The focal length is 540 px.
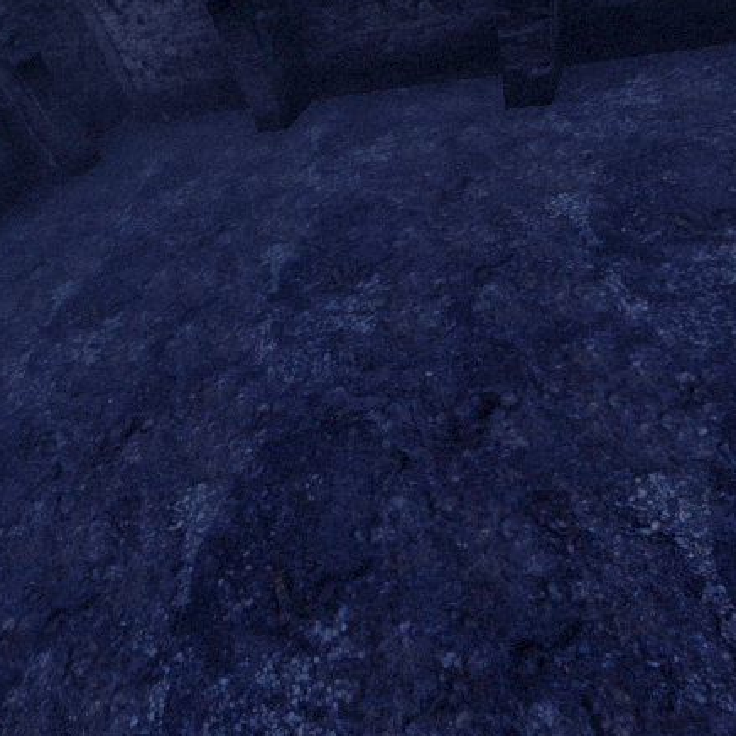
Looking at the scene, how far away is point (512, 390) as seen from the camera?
4.46 meters

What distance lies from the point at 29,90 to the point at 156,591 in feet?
31.4

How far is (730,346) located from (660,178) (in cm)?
231

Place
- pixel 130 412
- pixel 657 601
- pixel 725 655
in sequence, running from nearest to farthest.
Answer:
1. pixel 725 655
2. pixel 657 601
3. pixel 130 412

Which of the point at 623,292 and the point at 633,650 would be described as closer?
the point at 633,650

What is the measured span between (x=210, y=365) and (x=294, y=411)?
125cm

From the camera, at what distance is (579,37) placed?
7.53 metres

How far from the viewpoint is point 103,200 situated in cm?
909

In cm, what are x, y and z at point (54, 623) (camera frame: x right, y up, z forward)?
(-237, -190, 404)

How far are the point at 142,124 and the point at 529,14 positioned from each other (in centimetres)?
882

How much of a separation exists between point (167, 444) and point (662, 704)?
12.8 ft

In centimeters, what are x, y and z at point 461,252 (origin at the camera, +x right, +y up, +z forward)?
(95, 124, 570)

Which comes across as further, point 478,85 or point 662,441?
point 478,85

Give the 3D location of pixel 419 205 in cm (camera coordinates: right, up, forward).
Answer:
(59, 200, 646)

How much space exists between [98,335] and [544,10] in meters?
6.70

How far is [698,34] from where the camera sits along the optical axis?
23.4 ft

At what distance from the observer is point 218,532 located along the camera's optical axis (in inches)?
166

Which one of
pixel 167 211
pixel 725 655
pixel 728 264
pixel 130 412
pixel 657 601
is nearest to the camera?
pixel 725 655

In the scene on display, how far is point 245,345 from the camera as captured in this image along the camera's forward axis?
5.56 metres

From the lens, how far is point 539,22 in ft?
21.2

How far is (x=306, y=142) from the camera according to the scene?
8.45 meters

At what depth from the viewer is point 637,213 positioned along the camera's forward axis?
5.44 metres

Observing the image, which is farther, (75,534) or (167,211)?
(167,211)
